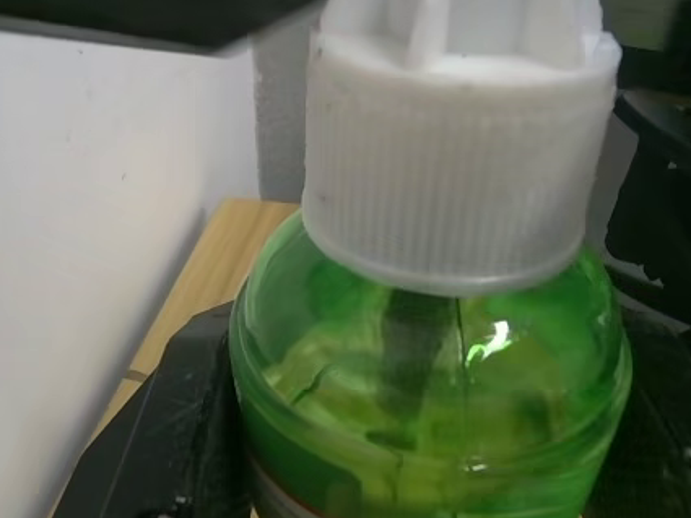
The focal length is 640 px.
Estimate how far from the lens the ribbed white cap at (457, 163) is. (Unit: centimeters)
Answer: about 5.3 cm
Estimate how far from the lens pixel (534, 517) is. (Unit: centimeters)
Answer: about 6.4 cm
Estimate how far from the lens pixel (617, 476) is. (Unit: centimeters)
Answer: about 7.0 cm
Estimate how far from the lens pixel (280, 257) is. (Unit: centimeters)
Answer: about 6.8 cm
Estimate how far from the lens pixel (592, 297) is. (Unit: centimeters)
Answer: about 6.5 cm
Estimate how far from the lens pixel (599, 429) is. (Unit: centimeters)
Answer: about 6.3 cm
